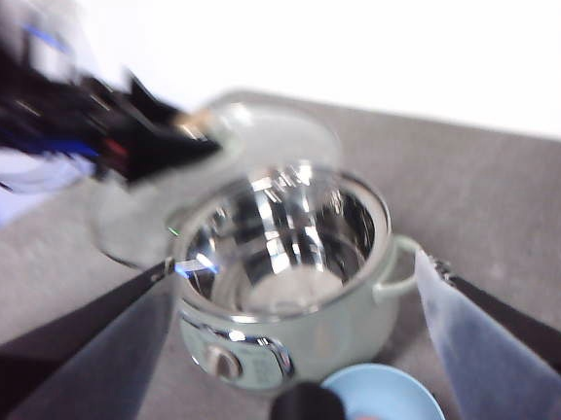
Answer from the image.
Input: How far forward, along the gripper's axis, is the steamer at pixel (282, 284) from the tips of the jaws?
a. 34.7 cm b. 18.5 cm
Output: a
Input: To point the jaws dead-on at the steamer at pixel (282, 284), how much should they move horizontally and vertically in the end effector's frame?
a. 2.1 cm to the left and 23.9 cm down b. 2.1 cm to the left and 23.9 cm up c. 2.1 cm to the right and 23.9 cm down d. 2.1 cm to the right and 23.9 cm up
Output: a
